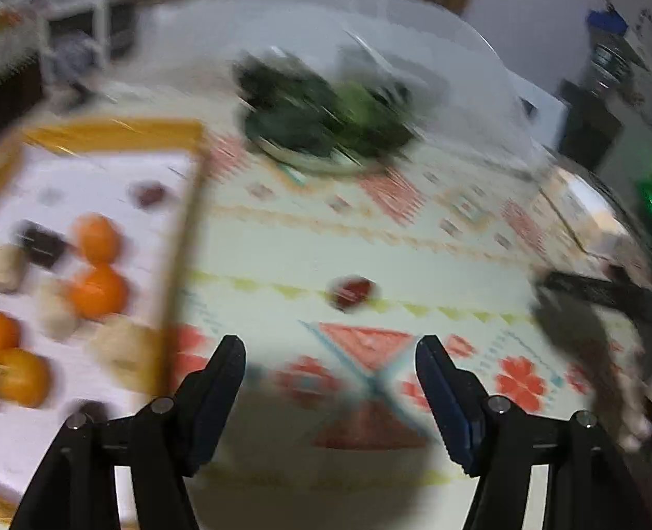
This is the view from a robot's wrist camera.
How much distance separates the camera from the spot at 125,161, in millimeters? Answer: 255 millimeters
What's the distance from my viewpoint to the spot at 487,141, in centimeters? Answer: 40.9 centimeters
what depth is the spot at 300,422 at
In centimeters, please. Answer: 15.8 centimeters
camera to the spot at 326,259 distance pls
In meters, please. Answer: 0.237 meters
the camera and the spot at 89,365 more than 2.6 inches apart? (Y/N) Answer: Y
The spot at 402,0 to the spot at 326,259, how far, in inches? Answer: 17.6 inches
